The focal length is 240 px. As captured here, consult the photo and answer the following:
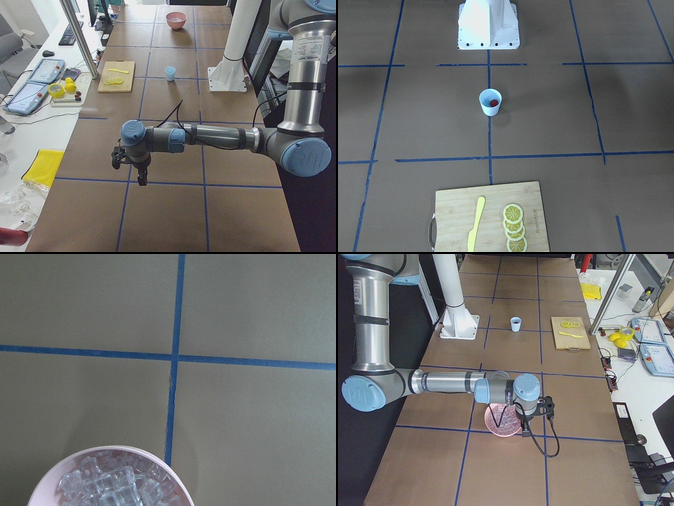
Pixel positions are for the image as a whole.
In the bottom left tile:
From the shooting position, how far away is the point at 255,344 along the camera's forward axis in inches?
14.57

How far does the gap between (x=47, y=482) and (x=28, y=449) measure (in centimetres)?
11.9

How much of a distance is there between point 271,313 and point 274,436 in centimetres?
18.6

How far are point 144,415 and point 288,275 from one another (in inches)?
12.09

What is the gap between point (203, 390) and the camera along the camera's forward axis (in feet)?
1.22

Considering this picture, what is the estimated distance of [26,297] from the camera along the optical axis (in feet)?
1.27

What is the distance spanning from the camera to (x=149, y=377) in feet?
1.23

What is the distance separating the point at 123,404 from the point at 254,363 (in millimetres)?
210

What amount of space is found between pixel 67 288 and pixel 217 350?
0.843 ft

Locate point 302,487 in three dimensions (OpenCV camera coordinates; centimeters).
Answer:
(19.9, 16.2, 36.0)

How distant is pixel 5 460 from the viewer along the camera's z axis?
381 millimetres

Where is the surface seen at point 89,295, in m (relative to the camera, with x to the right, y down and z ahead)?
(-0.125, -0.132, 0.384)

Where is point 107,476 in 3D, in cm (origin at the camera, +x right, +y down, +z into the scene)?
(-8.1, 12.7, 31.7)

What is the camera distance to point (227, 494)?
36.3cm

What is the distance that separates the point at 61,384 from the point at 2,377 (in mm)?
98

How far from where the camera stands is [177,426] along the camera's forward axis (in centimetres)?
37.1

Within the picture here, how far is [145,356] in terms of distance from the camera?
37.7 cm

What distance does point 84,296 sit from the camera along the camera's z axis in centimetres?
38.5
